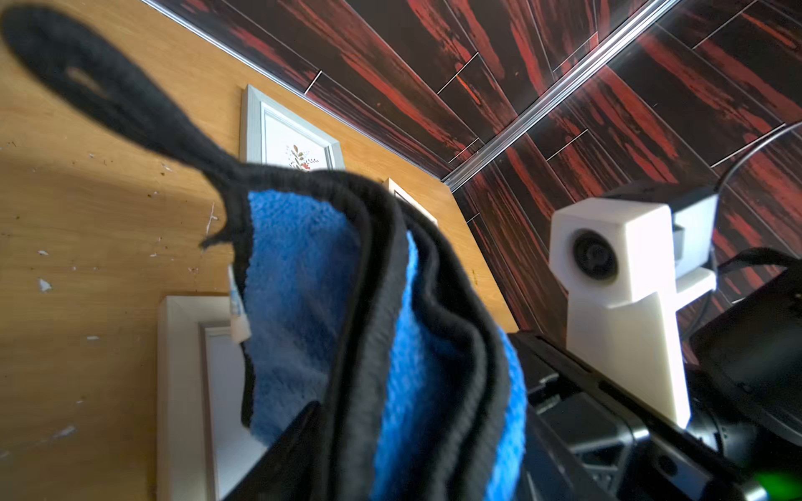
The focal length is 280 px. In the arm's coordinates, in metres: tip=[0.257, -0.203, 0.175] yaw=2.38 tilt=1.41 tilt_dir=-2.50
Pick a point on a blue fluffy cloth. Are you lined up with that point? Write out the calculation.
Blue fluffy cloth: at (305, 256)
Spot straight below the gripper: (209, 497)
Error right in the image: about -0.052 m (measured in the arm's xy plane; from this camera angle, the point appears right of the landing spot)
Error up in the image: about 0.022 m
Image right, in the arm's axes = (cos(yaw), sin(yaw)) = (cos(2.38), sin(2.38)) = (-0.724, 0.690)
Image up, in the arm's axes = (-sin(yaw), cos(yaw)) = (-0.690, -0.724)
Move = error right * image right + error up * image up = -0.052 * (-0.724, 0.690) + 0.022 * (-0.690, -0.724) = (0.022, -0.052) m
New position = tip + move = (0.257, -0.203) + (0.022, -0.052) = (0.279, -0.255) m
Distance to move = sqrt(0.022^2 + (-0.052)^2) = 0.056 m
Lined up (within 0.02 m)? 0.056 >= 0.02, so no
